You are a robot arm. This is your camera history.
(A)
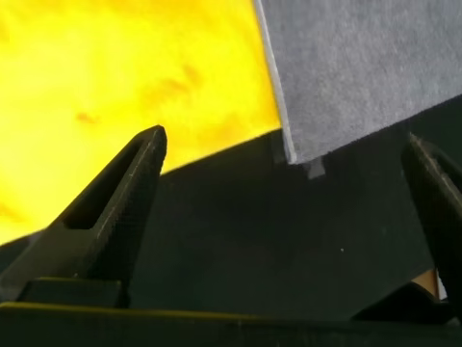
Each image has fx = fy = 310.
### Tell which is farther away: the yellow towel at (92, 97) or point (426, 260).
I think point (426, 260).

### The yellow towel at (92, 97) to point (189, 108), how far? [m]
About 0.068 metres apart.

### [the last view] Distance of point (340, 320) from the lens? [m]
That's 0.316 metres.

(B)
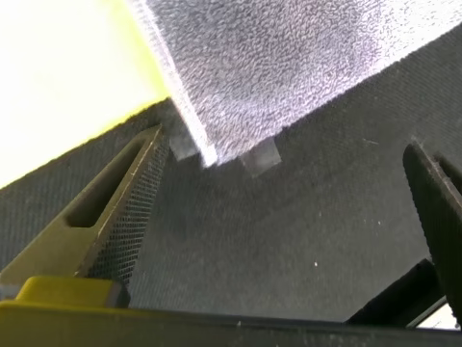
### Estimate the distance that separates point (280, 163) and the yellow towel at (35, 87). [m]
About 0.103 metres.

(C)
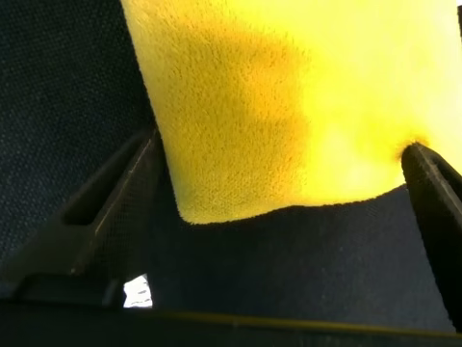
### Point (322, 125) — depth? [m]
About 0.108 metres.

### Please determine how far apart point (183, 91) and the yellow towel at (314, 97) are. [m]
Approximately 0.044 metres.

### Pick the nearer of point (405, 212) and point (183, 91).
Going with point (183, 91).

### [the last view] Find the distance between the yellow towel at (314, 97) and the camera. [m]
I'd estimate 0.105 metres.

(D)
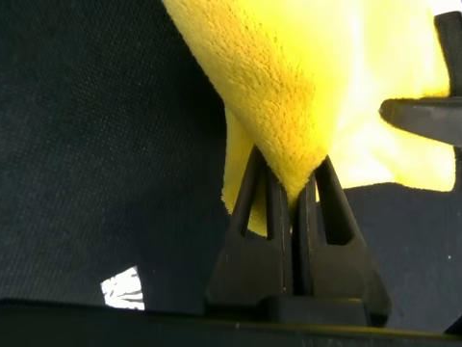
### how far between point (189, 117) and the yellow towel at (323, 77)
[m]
Just about 0.066 metres.

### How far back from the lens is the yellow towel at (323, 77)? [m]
It's 0.109 metres away.

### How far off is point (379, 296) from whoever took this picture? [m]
Close to 0.080 metres.

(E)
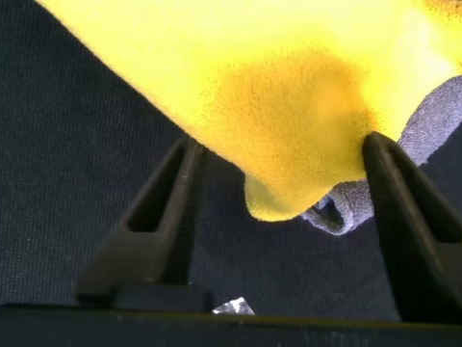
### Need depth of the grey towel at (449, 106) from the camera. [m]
I'd say 0.158 metres.

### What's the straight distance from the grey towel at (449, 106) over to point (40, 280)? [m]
Roughly 0.235 metres in a straight line.

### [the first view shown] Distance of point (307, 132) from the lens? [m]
Roughly 0.264 metres.

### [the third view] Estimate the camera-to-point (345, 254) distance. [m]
About 0.192 metres from the camera.

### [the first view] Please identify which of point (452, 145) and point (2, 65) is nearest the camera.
point (2, 65)

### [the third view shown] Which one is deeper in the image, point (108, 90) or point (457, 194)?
Looks like point (108, 90).

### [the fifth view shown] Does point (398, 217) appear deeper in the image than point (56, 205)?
no

